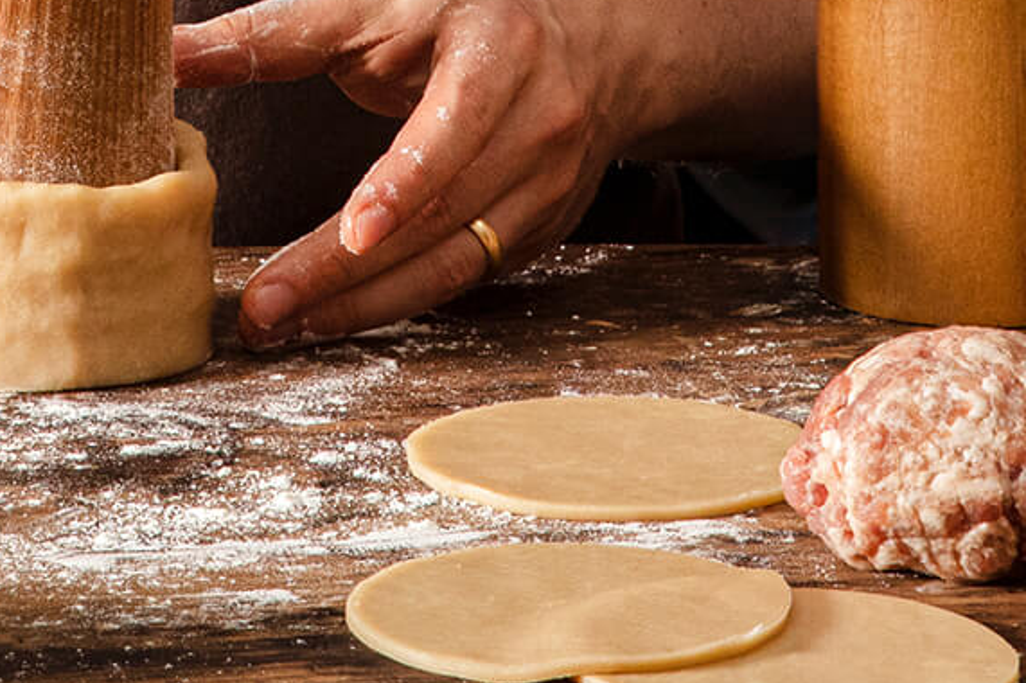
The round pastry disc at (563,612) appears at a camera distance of 32.2 inches.
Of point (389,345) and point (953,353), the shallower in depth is point (953,353).
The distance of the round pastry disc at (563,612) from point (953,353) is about 4.5 inches.
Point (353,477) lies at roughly 35.5 inches from the camera.
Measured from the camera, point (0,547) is 33.8 inches away.
